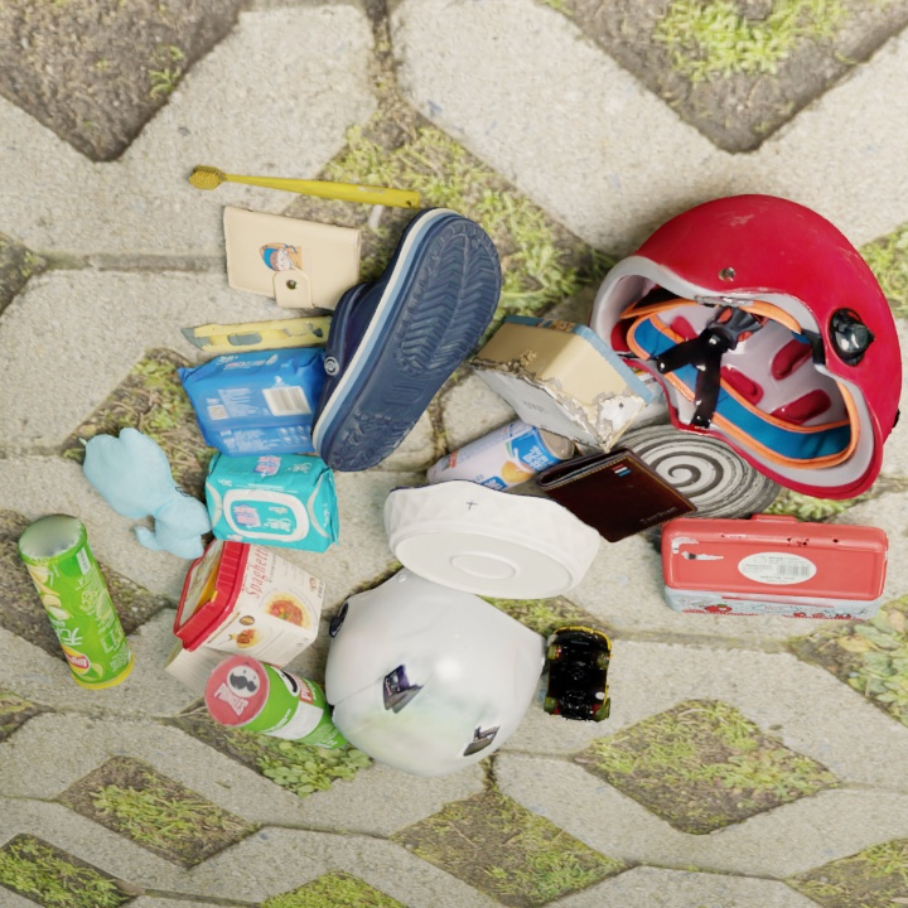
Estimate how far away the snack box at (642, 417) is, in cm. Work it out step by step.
Opposite edges: (646, 371), (587, 454)
Physical span: about 8.8 cm
Apparent span = sqrt((646 - 587)^2 + (454 - 371)^2) = 102 px
Focal length: about 1160 px
Depth = focal length * physical span / apparent span = 1160 * 8.8 / 102 = 100.1 cm
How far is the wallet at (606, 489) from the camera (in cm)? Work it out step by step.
Opposite edges: (535, 481), (694, 509)
Physical span: about 14.2 cm
Apparent span = sqrt((694 - 535)^2 + (509 - 481)^2) = 161 px
Depth = focal length * physical span / apparent span = 1160 * 14.2 / 161 = 102.3 cm
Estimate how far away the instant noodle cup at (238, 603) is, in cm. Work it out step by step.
Opposite edges: (182, 591), (321, 615)
Physical span: about 14.6 cm
Apparent span = sqrt((321 - 182)^2 + (615 - 591)^2) = 141 px
Depth = focal length * physical span / apparent span = 1160 * 14.6 / 141 = 120.1 cm
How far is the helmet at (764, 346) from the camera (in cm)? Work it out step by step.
Opposite edges: (656, 230), (871, 486)
Physical span: about 24.5 cm
Apparent span = sqrt((871 - 656)^2 + (486 - 230)^2) = 334 px
Depth = focal length * physical span / apparent span = 1160 * 24.5 / 334 = 85.1 cm
